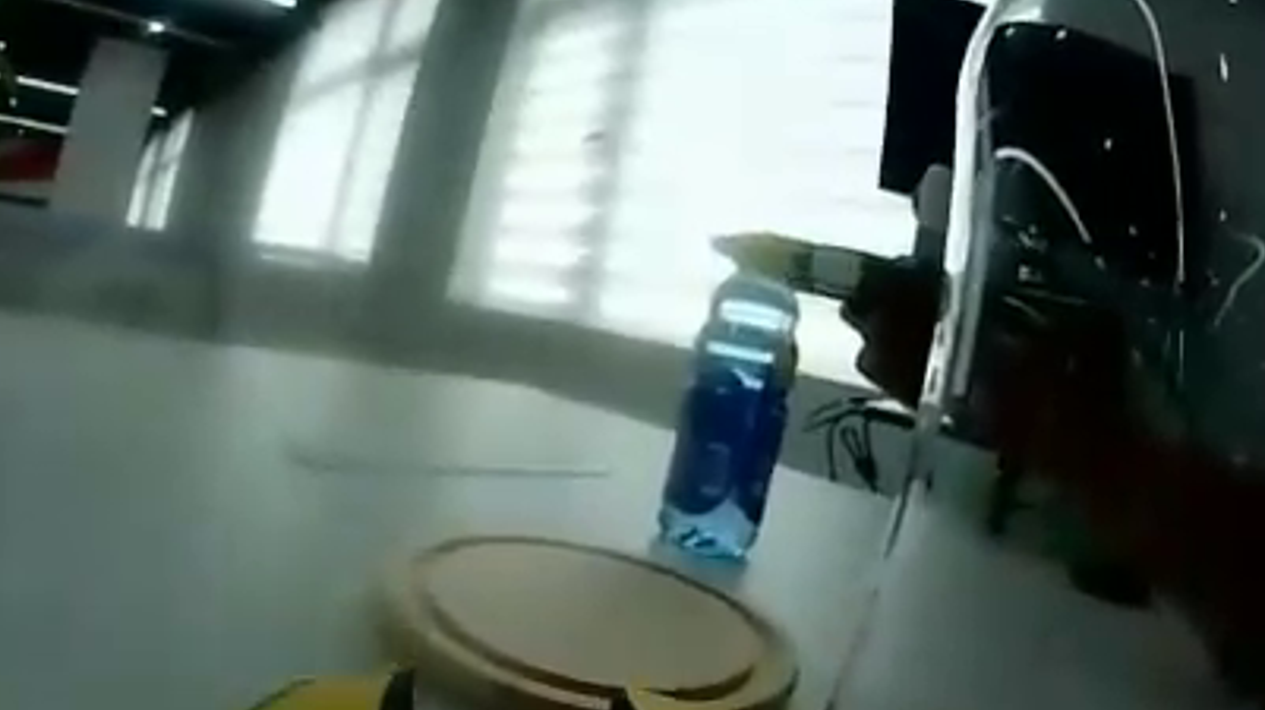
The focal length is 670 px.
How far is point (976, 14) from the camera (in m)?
0.78
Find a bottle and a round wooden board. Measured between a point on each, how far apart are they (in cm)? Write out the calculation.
Bottle: pixel (730, 421), depth ≈ 42.6 cm
Round wooden board: pixel (528, 626), depth ≈ 23.5 cm
Difference across the image ≈ 14.6 cm
Depth difference = 42.6 - 23.5 = 19.1 cm
Distance = √(difference across the image² + depth difference²) = √(14.6² + 19.1²) = 24.0 cm
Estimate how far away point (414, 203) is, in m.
2.72
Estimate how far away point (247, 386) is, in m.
0.70
